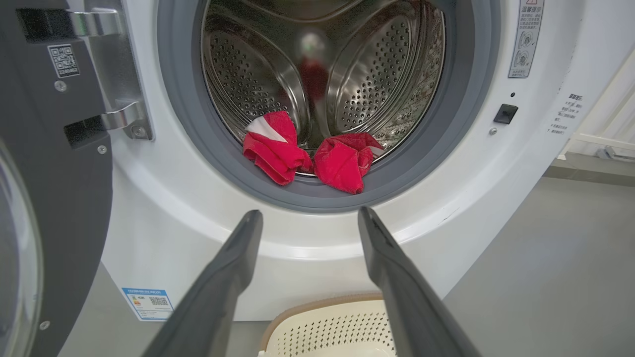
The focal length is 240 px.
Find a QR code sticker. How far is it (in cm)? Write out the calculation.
Pixel: (60, 51)
Edge pixels: (58, 44), (68, 76)
Apparent span = √((68 − 58)² + (76 − 44)²) = 34 px
Actual span ≈ 1.9 cm
Distance from the camera = focal length × actual span / apparent span = 240 × 1.9 / 34 = 13.4 cm
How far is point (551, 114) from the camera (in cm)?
24.8
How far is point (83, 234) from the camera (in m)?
0.192
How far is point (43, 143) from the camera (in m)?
0.145
